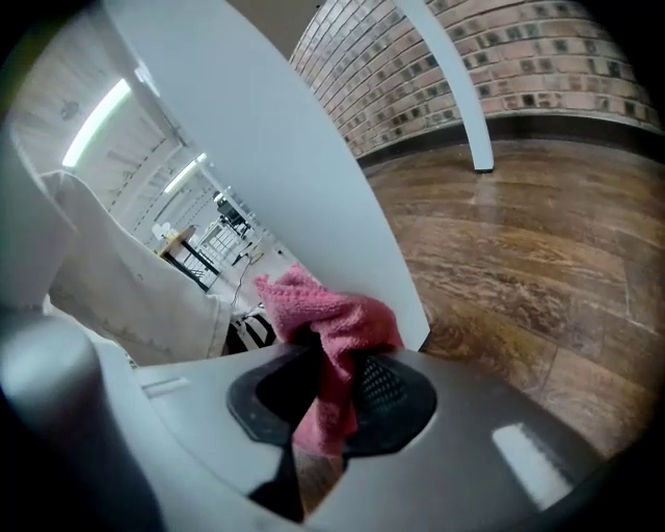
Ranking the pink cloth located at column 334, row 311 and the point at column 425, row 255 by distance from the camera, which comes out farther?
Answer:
point at column 425, row 255
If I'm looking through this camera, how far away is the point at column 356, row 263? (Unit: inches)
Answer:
3.2
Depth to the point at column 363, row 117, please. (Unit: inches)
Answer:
28.7
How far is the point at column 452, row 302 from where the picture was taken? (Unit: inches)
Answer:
6.9
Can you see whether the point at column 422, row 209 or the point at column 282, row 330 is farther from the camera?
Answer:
point at column 422, row 209
